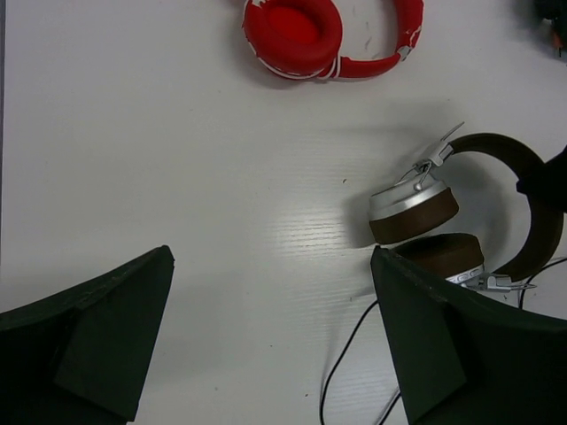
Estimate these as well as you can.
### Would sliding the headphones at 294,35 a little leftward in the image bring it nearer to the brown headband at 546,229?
no

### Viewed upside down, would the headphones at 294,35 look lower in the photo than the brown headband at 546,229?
yes

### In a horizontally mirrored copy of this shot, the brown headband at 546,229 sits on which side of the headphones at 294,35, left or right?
left

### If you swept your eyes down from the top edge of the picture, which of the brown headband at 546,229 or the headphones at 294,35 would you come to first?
the headphones

